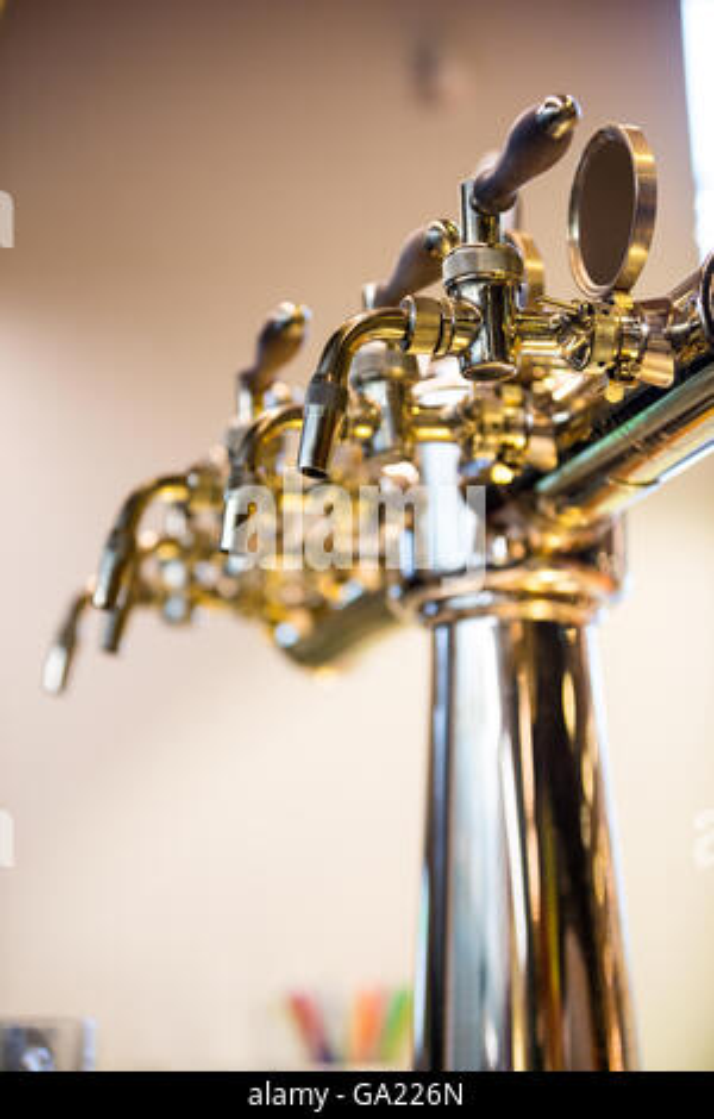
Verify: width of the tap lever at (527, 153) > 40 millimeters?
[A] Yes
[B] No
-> [B] No
